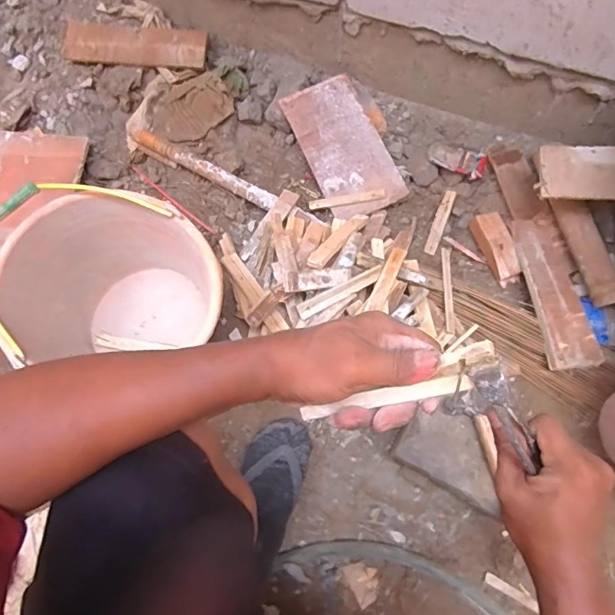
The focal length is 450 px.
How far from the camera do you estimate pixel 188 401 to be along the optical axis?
0.31 meters

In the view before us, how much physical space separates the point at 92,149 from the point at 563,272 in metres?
1.01

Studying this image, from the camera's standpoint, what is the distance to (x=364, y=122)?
970mm

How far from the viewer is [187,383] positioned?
30.5cm

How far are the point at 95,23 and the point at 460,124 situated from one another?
914 millimetres

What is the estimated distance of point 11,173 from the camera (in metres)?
0.92

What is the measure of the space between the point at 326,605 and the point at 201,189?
2.656 ft

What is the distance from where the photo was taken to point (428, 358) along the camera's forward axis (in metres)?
0.28

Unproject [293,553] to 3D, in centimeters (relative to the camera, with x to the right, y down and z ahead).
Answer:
(-2.1, 40.2, 75.6)

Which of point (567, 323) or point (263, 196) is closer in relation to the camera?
point (567, 323)

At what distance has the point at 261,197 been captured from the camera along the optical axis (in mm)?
926

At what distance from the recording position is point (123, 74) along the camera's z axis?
1.04m

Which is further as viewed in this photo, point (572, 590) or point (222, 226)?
point (222, 226)

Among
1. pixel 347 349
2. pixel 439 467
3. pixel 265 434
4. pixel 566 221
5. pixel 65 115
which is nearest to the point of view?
pixel 347 349

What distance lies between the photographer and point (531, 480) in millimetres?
318

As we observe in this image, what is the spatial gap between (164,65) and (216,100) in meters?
0.16

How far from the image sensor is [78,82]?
1060mm

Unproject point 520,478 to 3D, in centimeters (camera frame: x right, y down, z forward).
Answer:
(15.2, 12.2, 32.2)

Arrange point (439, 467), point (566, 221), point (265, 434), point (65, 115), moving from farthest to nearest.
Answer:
point (65, 115), point (566, 221), point (265, 434), point (439, 467)

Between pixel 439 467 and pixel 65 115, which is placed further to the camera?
pixel 65 115

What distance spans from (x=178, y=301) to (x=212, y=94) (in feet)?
1.62

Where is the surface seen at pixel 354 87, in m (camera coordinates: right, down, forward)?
(0.106, -0.495, 0.993)

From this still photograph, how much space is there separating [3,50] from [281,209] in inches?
33.07
